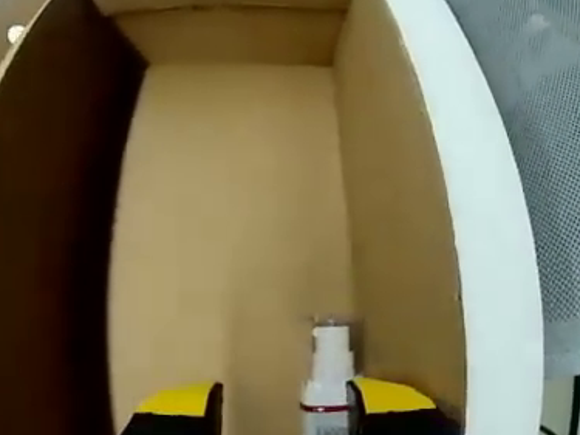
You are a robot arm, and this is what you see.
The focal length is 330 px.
The open brown cardboard shoe box at pixel 229,226 and the white round worktop at pixel 484,211 sit about 0.16 m from each other.
The estimated depth of the open brown cardboard shoe box at pixel 229,226 from the camera is 0.16 m.
From where the picture was taken, the spot at pixel 235,102 is about 0.19 m away.
The white round worktop at pixel 484,211 sits 0.19 m from the camera.
The z-distance from the camera to the spot at pixel 79,197 is 0.14 m.
In this image, the depth of the spot at pixel 483,202 is roughly 0.19 m.
The spot at pixel 540,178 sits deeper in the scene than the spot at pixel 104,42, by 0.06 m.
